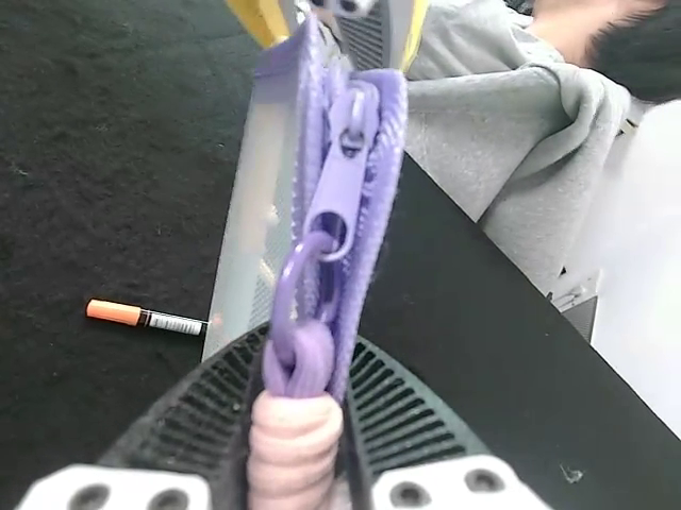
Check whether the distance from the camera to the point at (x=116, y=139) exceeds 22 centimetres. yes
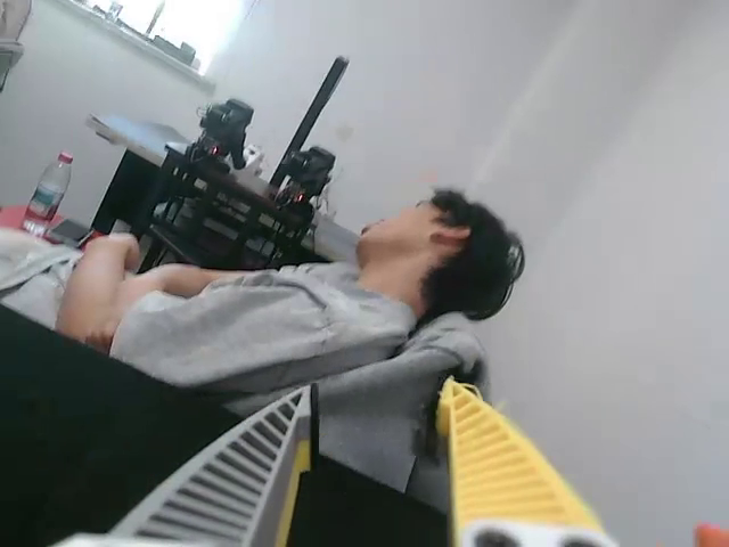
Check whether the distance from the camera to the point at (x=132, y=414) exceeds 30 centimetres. yes
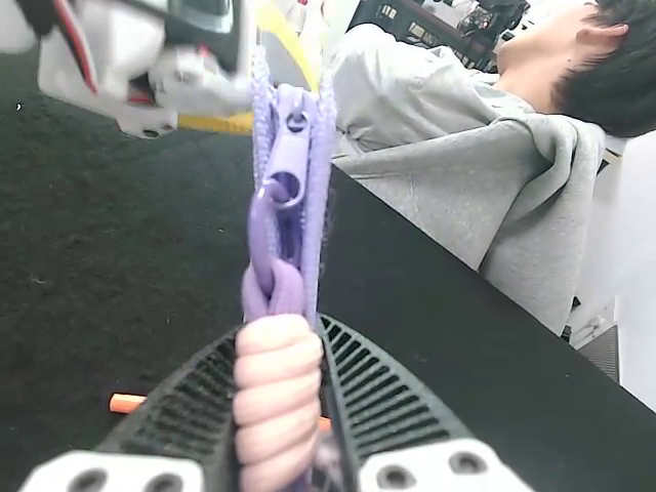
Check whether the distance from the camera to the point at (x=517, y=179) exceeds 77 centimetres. no
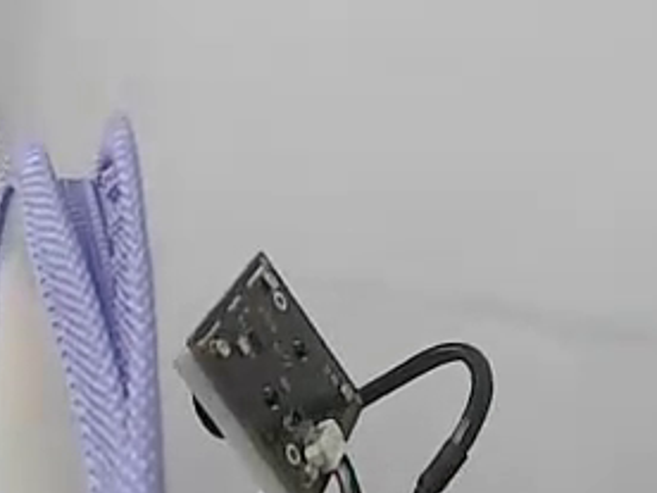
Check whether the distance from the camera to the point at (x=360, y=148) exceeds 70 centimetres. yes
